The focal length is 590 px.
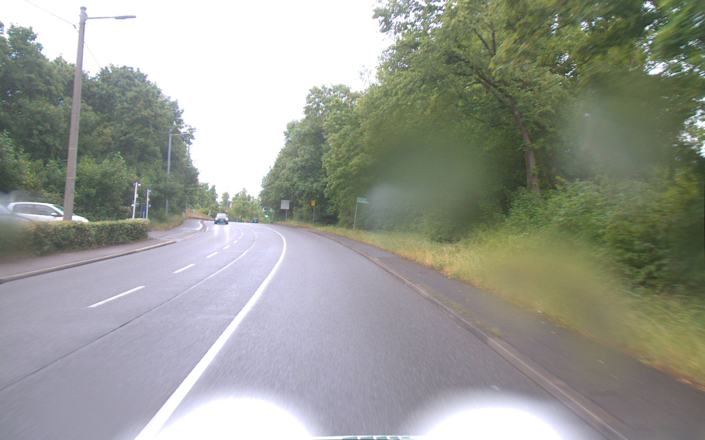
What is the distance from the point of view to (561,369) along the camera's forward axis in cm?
574

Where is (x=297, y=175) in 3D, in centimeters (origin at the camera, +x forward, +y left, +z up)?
(7259, 744, 477)

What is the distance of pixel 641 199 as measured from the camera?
13.4 metres

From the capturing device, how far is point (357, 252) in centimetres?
2587

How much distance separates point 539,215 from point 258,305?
13.3 metres

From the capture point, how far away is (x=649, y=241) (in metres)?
11.6

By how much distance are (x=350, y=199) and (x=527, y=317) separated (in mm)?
40023

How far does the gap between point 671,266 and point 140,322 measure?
29.1ft

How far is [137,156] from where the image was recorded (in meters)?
56.1

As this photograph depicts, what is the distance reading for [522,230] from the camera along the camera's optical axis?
2113 cm

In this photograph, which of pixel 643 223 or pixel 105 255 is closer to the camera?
pixel 643 223

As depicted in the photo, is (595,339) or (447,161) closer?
(595,339)

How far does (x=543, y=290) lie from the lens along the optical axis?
33.0 ft

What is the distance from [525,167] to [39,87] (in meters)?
38.2

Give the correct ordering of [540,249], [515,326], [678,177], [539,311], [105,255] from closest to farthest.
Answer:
[515,326] → [539,311] → [678,177] → [540,249] → [105,255]

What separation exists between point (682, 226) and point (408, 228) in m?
30.4

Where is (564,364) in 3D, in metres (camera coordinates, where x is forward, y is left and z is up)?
(5.96, -2.07, -1.42)

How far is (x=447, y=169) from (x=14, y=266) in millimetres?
15983

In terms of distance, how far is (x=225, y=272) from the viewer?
636 inches

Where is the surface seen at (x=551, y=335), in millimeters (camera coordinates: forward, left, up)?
(7417, -2421, -1417)

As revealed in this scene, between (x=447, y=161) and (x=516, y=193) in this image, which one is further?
(x=447, y=161)

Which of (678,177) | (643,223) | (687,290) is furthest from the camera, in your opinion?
(643,223)

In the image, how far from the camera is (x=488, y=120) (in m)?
22.2
